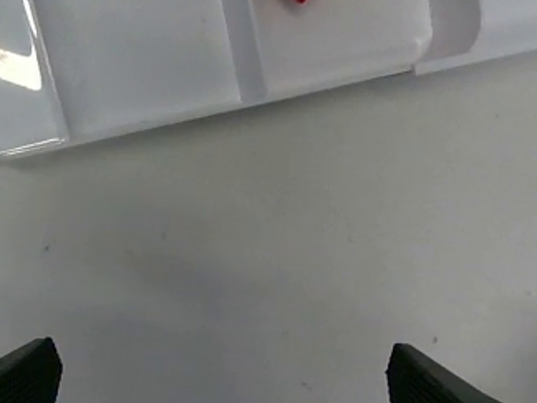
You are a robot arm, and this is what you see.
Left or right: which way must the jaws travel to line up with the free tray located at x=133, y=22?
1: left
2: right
1

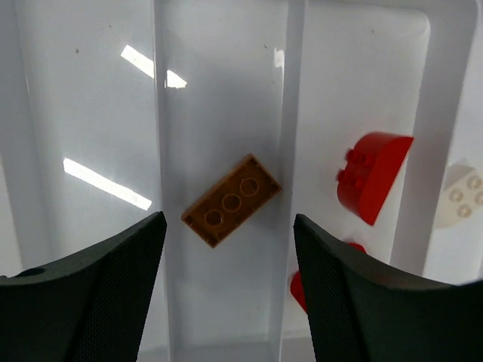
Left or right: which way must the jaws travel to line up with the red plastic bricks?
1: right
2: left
1

